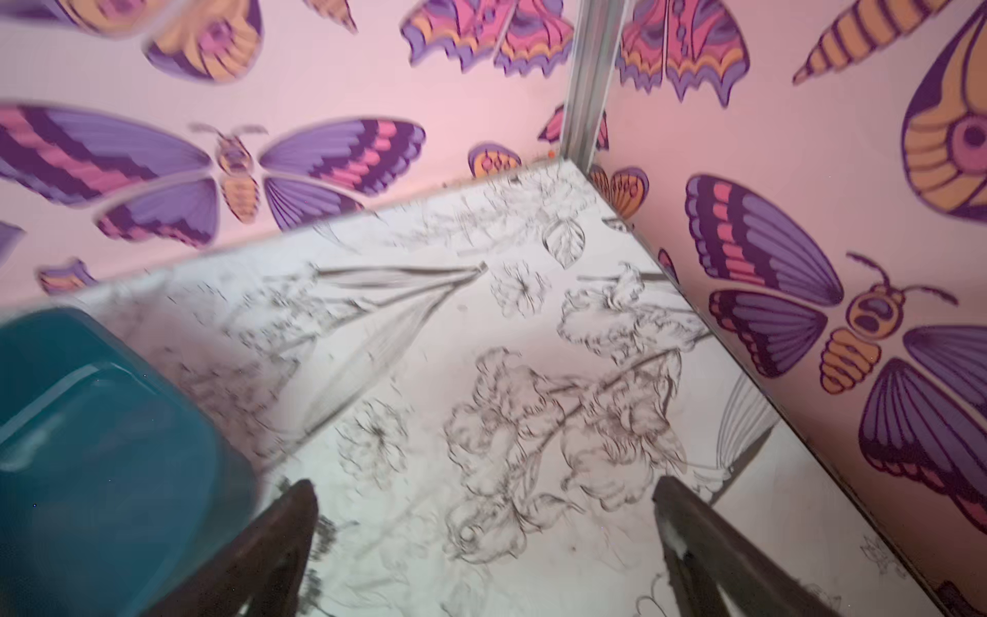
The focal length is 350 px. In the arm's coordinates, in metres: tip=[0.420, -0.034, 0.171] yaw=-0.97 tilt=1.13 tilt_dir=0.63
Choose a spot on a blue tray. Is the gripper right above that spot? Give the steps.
Blue tray: at (106, 453)
Going straight down, the gripper lands at: (502, 555)
Gap right in the image ≈ -0.299 m
Gap up in the image ≈ 0.057 m
Image right, in the arm's axes = (cos(yaw), sin(yaw)) = (cos(-0.97), sin(-0.97)) = (0.565, -0.825)
Image up, in the arm's axes = (-sin(yaw), cos(yaw)) = (0.825, 0.565)
Move = gap right × image right + gap up × image up = -0.299 × (0.565, -0.825) + 0.057 × (0.825, 0.565) = (-0.122, 0.279) m
Target = tip + move = (0.420, -0.034) + (-0.122, 0.279) = (0.298, 0.245) m
Distance to move = √((-0.122)² + 0.279²) = 0.305 m
Lined up (within 0.02 m)? 0.305 ≥ 0.02, so no
